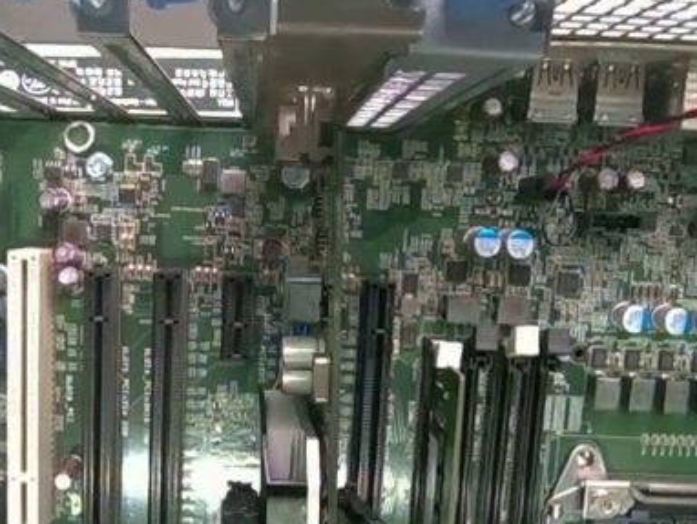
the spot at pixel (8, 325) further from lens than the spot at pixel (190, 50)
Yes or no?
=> yes
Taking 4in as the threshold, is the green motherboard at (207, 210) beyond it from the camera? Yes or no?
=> yes
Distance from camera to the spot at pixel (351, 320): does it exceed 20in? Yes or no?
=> no
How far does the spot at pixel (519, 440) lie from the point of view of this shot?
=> approximately 8.8in
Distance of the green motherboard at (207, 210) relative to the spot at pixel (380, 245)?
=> approximately 2.1in
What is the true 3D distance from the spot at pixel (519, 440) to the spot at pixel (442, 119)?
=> approximately 3.9in
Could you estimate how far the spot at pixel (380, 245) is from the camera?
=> approximately 8.6in
